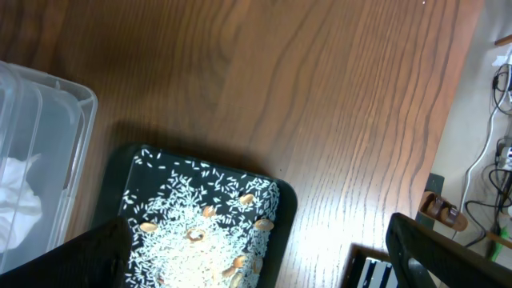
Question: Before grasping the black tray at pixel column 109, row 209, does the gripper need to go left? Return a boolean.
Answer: true

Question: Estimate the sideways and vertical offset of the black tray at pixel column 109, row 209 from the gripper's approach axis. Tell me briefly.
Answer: Move 15.6 centimetres to the left and 10.9 centimetres down.

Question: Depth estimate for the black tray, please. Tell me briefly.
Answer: Its depth is about 27.7 centimetres.

